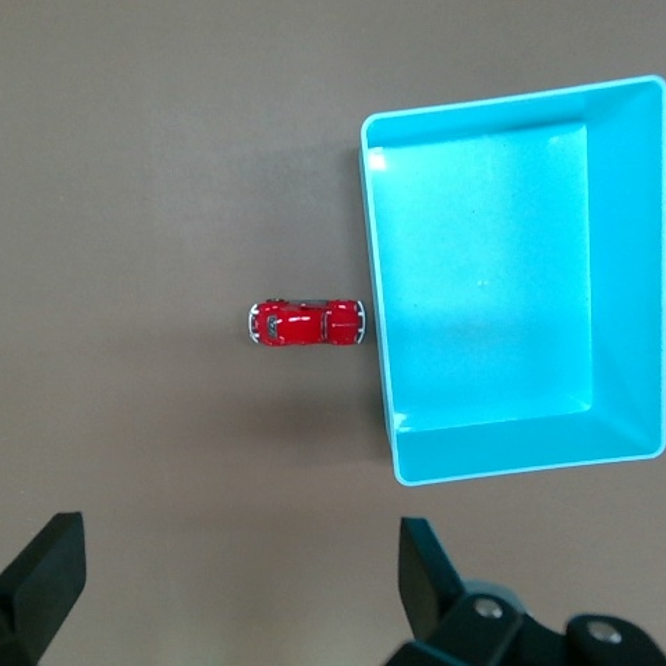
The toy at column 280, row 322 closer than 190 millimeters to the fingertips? No
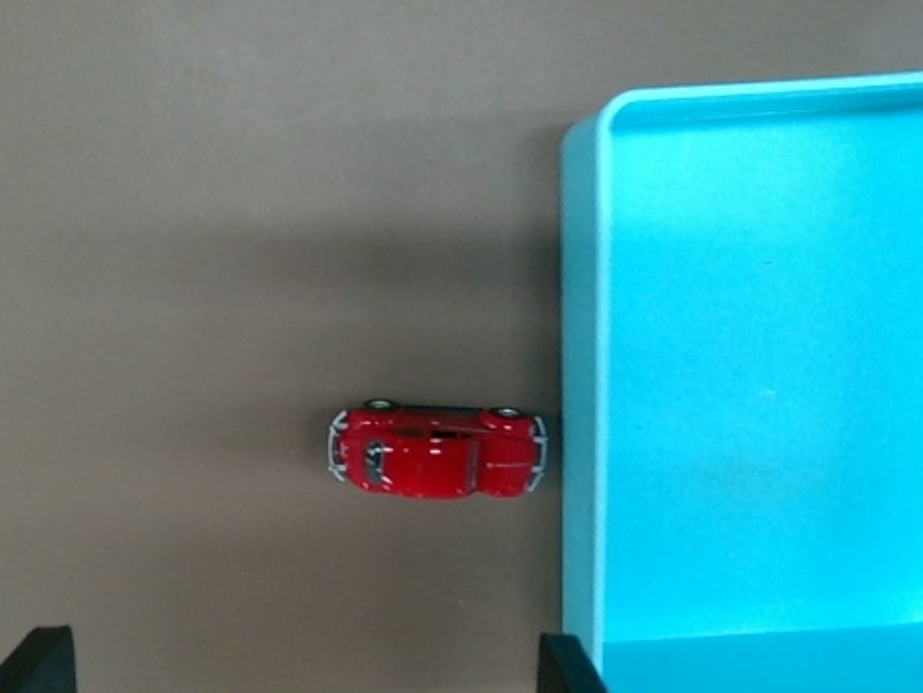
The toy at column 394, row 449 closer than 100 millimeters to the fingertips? No
